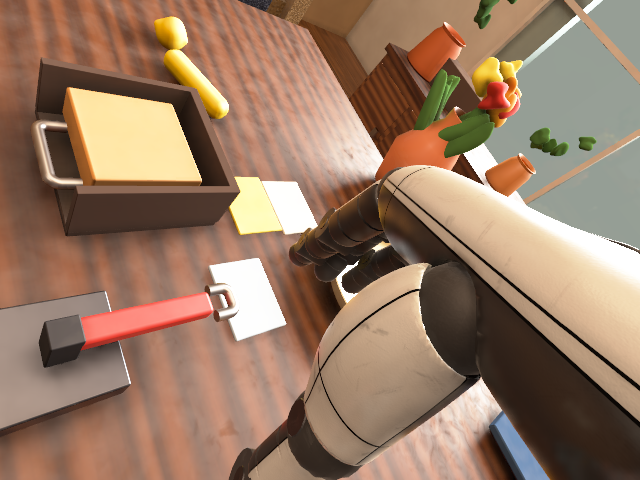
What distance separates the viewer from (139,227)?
21.83 inches

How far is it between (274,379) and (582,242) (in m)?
0.55

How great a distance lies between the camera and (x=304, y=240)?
25.5 centimetres

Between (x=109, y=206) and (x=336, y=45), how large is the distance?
3.58 m

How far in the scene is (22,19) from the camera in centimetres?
63.8

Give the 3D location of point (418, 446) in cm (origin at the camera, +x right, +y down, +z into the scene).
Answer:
(17.7, 37.2, 67.2)

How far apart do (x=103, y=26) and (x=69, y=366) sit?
0.68 m

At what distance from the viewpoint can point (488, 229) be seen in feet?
0.33

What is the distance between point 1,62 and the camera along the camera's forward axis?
574 mm

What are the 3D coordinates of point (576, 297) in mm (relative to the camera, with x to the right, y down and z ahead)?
(52, 12, 75)

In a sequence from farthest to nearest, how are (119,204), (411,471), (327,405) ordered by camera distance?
(411,471) → (119,204) → (327,405)

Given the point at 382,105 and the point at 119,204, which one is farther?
the point at 382,105

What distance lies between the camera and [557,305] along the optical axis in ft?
0.25

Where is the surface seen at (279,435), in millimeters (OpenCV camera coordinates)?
(-15, 73, 140)

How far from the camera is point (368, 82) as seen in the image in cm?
216.6

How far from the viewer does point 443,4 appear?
3048 mm

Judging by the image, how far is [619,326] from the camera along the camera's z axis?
0.224 ft

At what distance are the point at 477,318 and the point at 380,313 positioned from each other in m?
0.03

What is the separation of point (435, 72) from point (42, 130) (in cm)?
196.8

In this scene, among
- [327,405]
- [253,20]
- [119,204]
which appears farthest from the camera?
[253,20]

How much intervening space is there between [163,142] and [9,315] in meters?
0.30

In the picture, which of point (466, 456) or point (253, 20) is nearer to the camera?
point (466, 456)
